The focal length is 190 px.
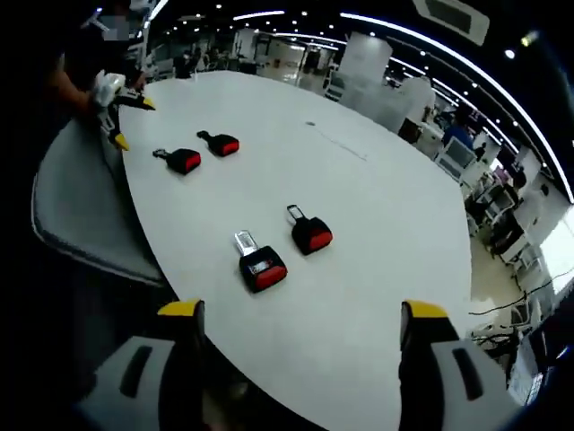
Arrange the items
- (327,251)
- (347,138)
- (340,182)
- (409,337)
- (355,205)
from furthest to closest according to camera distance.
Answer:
(347,138) > (340,182) > (355,205) > (327,251) > (409,337)

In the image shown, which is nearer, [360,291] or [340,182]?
[360,291]

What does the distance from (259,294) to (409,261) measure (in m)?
0.277

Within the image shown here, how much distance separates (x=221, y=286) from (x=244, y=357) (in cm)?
9.8

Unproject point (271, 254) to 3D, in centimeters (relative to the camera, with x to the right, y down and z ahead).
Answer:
(-2.9, 4.6, 24.6)

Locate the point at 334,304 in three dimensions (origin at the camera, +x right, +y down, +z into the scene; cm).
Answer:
(5.7, 11.7, 23.7)

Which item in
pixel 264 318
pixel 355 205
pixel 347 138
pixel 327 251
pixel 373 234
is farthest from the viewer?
pixel 347 138

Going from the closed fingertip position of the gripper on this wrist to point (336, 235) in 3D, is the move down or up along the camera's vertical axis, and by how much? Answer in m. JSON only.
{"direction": "up", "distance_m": 0.034}

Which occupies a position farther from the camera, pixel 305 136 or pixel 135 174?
pixel 305 136

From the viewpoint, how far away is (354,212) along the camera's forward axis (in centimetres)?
37.7

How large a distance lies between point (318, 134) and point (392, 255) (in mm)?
532

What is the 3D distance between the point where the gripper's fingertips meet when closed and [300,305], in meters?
0.116

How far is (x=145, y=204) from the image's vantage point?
29.4 centimetres

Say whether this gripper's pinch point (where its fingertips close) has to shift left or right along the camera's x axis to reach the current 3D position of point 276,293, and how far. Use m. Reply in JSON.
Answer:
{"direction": "left", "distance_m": 0.026}

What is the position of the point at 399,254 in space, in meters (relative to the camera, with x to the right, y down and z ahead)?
(0.202, 0.067, 0.317)

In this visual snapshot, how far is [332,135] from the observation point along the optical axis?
68.5 centimetres

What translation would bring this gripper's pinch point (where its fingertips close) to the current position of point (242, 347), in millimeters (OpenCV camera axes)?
(-63, 88, 53)

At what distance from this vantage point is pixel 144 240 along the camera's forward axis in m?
0.243

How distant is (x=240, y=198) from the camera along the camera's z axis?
0.347 metres

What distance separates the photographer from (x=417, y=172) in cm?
62.9

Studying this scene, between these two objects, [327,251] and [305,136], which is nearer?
[327,251]

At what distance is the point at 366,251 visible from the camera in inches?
12.18

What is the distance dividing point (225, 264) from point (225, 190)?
16.4 cm

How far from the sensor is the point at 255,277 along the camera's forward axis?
8.69 inches

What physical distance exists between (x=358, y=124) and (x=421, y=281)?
36.56 inches

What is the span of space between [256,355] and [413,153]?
1.054 meters

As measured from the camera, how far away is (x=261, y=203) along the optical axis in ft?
1.142
